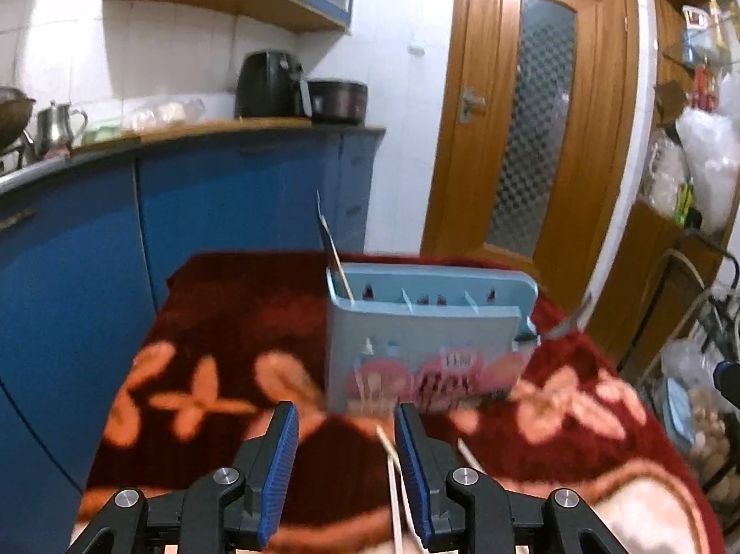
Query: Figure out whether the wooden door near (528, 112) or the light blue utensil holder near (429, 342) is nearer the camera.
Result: the light blue utensil holder
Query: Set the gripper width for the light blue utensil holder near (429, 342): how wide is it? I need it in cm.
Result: 12.6 centimeters
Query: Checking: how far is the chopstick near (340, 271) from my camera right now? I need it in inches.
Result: 10.2 inches
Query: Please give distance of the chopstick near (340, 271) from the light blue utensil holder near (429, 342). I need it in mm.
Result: 86 millimeters
